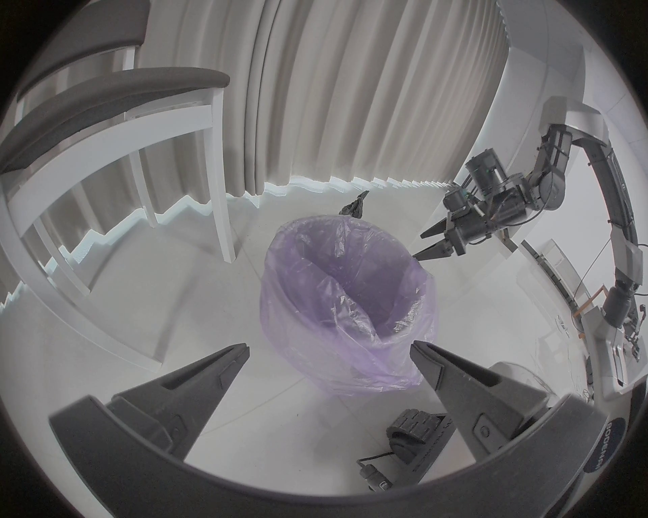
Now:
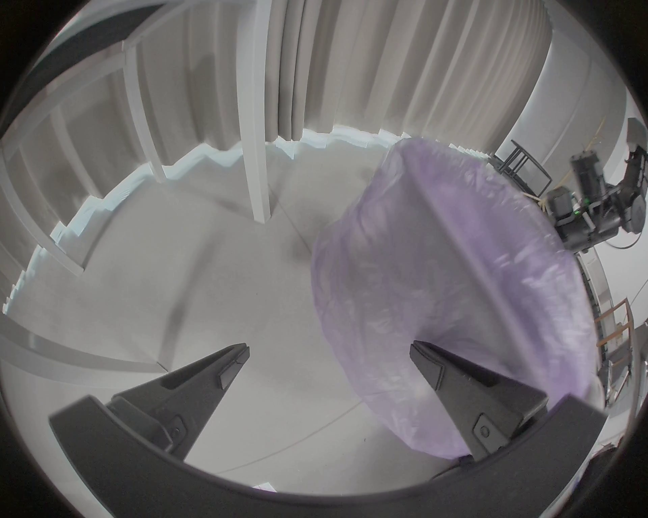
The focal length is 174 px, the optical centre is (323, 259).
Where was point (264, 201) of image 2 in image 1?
[230, 248]
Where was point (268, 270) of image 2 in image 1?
[232, 294]
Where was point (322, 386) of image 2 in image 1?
[262, 364]
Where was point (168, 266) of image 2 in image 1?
[166, 291]
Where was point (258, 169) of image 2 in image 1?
[225, 230]
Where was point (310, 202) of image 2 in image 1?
[263, 247]
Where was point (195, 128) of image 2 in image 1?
[180, 183]
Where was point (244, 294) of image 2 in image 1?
[217, 309]
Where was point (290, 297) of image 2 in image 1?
[245, 310]
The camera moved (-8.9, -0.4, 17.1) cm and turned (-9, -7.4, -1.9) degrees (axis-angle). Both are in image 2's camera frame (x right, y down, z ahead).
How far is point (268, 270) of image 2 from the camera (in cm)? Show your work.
In image 1: (232, 294)
Lens distortion: too large to triangulate
Depth by eye: about 27.6 cm
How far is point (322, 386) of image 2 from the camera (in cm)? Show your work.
In image 1: (262, 364)
Lens distortion: too large to triangulate
Depth by eye: about 19.9 cm
